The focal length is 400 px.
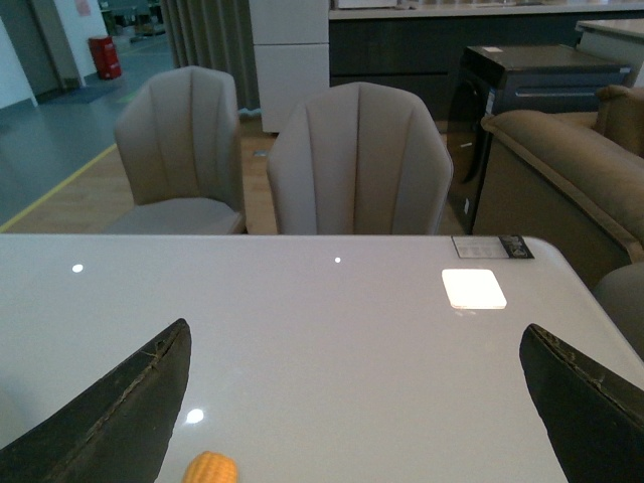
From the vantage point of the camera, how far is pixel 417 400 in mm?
494

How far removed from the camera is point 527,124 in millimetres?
1523

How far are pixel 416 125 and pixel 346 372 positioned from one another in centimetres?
71.2

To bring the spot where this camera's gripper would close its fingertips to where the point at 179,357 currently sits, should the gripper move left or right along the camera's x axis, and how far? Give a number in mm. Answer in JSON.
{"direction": "left", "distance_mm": 41}

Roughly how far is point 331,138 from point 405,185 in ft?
0.76

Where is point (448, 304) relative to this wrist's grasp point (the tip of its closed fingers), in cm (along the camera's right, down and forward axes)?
(19.4, 7.0, 54.1)

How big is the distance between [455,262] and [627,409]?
2.283 feet

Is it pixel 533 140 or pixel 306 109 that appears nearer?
pixel 306 109

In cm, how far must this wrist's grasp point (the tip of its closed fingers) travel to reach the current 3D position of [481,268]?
68.2

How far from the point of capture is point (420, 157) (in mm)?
1029

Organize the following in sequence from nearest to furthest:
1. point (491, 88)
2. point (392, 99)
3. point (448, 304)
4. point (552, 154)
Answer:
point (448, 304) → point (392, 99) → point (552, 154) → point (491, 88)

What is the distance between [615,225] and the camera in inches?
40.33

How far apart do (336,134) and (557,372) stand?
101.5 centimetres

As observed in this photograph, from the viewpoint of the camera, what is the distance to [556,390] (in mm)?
86

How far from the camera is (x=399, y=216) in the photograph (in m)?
1.12

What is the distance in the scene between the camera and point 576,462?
0.266ft

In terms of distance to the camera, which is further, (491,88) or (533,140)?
(491,88)

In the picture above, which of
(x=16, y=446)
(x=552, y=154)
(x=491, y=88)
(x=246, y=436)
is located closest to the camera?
(x=16, y=446)

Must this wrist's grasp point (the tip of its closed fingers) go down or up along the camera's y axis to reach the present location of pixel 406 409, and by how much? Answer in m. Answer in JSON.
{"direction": "down", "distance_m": 0.175}

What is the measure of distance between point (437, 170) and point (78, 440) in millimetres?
1041

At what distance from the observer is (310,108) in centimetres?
103.1

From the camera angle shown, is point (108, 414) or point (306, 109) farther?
point (306, 109)

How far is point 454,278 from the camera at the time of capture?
69.7 centimetres

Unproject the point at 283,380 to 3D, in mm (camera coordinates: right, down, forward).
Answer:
(-51, 175, 519)

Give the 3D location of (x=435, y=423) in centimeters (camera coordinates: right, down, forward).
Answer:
(13.3, 20.8, 46.8)

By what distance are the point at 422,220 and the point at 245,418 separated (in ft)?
2.53

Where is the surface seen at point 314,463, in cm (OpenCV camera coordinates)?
(-0.8, 23.2, 42.5)
